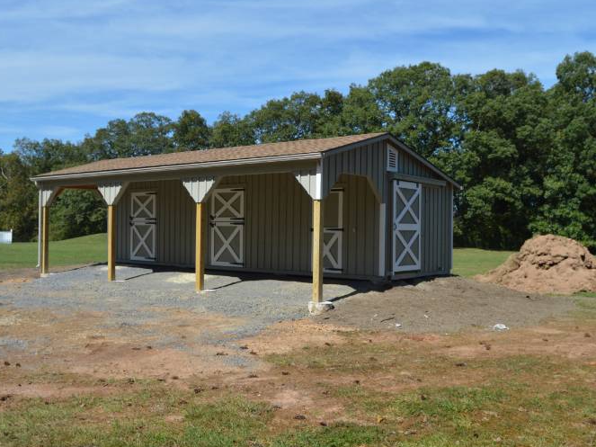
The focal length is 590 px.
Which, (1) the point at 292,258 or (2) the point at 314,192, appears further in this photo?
(1) the point at 292,258

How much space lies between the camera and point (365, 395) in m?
5.28

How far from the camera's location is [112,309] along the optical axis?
1027 centimetres

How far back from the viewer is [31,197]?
2404 inches

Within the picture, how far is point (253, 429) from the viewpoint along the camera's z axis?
436 centimetres

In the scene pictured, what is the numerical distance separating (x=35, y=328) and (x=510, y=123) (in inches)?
1238

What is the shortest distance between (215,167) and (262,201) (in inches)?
107

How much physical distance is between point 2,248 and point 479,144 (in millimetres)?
26996

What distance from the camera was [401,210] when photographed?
43.7 feet

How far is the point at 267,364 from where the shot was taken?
6.49 meters

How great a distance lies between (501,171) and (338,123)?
418 inches

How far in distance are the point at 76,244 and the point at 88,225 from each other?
59.3 ft

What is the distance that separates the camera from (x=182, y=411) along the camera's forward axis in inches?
188

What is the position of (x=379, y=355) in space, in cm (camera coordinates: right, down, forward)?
(97, 157, 705)

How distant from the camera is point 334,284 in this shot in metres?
12.6

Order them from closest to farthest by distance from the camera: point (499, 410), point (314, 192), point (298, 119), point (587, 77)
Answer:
point (499, 410)
point (314, 192)
point (587, 77)
point (298, 119)

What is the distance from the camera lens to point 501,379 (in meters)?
5.85

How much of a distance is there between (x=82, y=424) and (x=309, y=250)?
9.98m

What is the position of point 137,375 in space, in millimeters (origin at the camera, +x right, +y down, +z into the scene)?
(-1613, 1522, 5942)

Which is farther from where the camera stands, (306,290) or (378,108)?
(378,108)

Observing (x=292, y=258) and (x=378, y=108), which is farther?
(x=378, y=108)

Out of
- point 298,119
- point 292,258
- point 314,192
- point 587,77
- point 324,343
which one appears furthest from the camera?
point 298,119

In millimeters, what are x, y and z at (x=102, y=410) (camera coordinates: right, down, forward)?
(-1569, 1504, 4770)
